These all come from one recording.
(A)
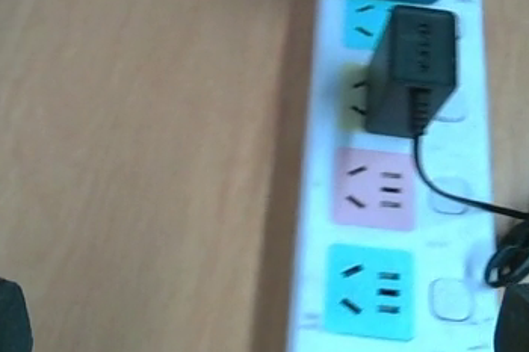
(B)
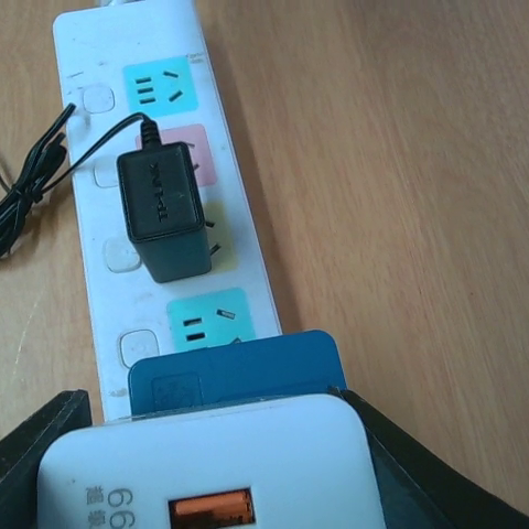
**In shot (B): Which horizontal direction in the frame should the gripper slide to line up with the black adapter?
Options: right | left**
left

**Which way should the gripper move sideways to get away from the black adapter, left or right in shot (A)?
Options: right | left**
left

